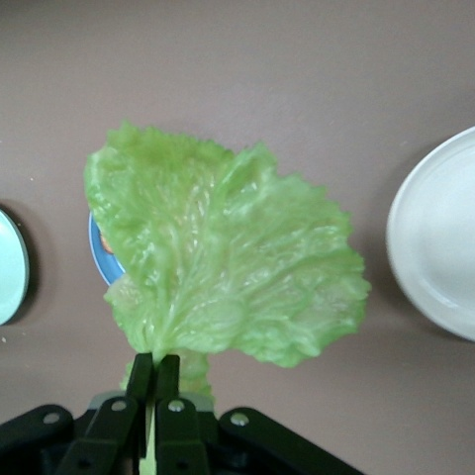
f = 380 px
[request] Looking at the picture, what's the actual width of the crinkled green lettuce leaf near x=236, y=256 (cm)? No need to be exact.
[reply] My estimate is 9 centimetres.
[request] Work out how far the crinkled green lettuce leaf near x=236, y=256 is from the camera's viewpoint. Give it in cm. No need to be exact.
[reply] 15 centimetres, roughly.
